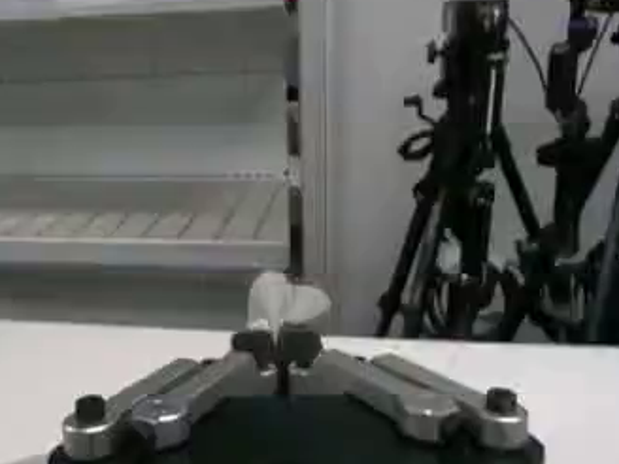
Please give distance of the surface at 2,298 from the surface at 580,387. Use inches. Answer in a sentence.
Between the surface at 2,298 and the surface at 580,387, the distance is 49.7 inches.
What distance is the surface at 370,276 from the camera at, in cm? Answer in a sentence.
The depth of the surface at 370,276 is 140.8 centimetres.
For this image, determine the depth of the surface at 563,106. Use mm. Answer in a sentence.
The surface at 563,106 is at a depth of 921 millimetres.
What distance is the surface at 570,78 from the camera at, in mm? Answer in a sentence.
Relative to the camera, the surface at 570,78 sits at a depth of 912 millimetres.
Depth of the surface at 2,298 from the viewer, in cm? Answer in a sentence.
The range from the camera to the surface at 2,298 is 135.3 centimetres.
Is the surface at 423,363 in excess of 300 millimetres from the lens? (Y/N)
Y
